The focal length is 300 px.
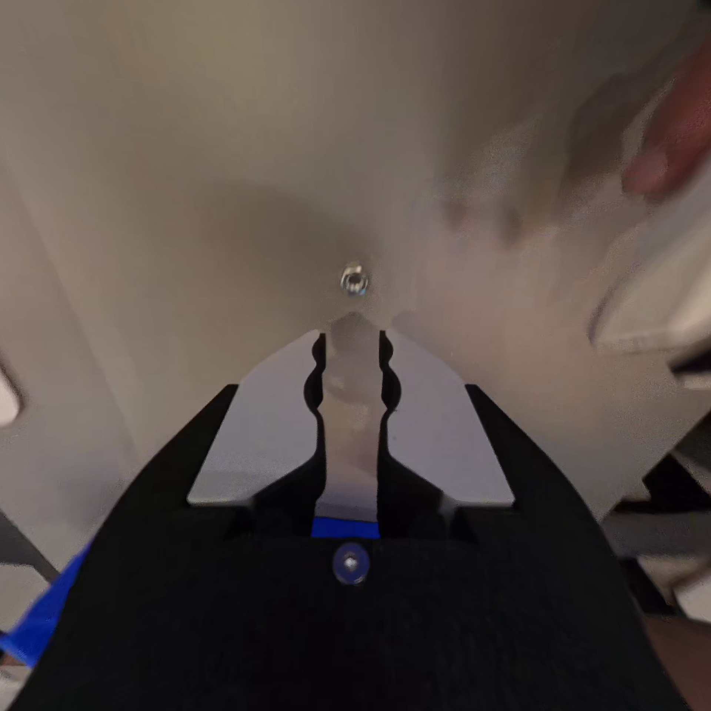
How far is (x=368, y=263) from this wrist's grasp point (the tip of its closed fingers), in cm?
4.3

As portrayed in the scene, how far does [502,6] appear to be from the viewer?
0.106 m

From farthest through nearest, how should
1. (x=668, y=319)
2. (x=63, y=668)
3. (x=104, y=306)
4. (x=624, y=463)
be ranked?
(x=624, y=463), (x=104, y=306), (x=668, y=319), (x=63, y=668)

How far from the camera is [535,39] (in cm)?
11.1

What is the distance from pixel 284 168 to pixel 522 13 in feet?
0.340

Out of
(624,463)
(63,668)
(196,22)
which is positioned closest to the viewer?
(63,668)

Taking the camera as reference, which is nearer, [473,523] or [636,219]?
[473,523]

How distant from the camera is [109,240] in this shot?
0.152 meters

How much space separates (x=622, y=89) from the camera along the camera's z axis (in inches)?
4.67

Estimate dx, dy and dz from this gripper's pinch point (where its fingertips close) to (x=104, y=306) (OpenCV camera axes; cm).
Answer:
(-14.4, -1.9, 2.9)

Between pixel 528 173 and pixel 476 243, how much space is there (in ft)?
0.114

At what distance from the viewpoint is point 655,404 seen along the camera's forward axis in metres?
0.208

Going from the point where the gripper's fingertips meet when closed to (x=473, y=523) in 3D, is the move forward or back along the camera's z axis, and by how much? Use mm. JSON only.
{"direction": "back", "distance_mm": 85}

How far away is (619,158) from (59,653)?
22.3 centimetres

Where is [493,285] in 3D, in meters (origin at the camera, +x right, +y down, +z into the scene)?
(0.076, -0.038, 0.163)

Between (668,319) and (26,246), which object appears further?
(26,246)

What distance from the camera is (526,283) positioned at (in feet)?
0.533

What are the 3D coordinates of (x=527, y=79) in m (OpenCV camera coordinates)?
(0.068, -0.109, 0.117)

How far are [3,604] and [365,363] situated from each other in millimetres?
649

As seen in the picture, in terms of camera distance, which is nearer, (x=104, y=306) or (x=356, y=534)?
(x=104, y=306)

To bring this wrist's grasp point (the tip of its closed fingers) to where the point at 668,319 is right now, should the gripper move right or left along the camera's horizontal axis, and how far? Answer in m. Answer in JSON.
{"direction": "right", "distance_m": 0.076}

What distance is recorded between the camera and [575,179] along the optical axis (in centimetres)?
13.6

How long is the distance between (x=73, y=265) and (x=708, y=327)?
252 mm

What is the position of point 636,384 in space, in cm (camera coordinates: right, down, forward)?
(18.7, 1.9, 19.9)

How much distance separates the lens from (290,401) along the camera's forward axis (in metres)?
0.087

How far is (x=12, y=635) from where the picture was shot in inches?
7.43

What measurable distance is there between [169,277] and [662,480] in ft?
1.600
